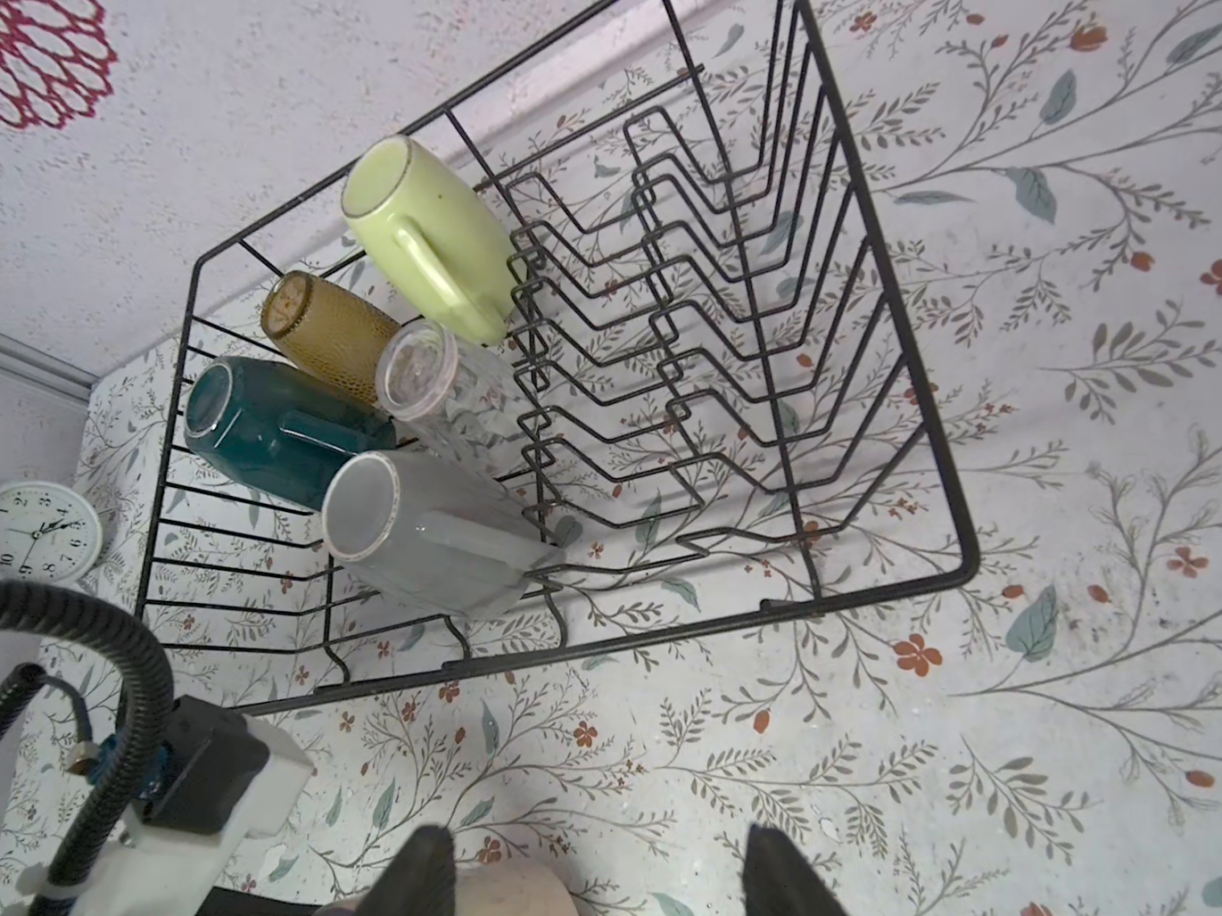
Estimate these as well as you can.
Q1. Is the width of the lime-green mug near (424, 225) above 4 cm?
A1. yes

